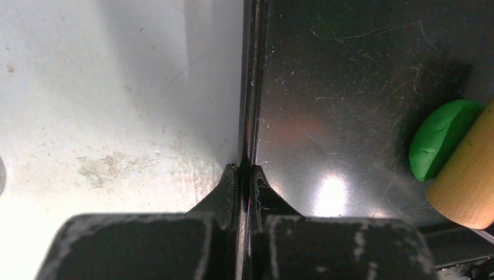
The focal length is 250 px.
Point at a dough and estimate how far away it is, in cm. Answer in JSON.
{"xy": [439, 137], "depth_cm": 16.3}
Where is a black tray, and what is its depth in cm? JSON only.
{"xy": [349, 70], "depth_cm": 14.0}
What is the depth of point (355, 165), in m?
0.176
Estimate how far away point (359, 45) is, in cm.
13.4
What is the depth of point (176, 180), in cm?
14.8
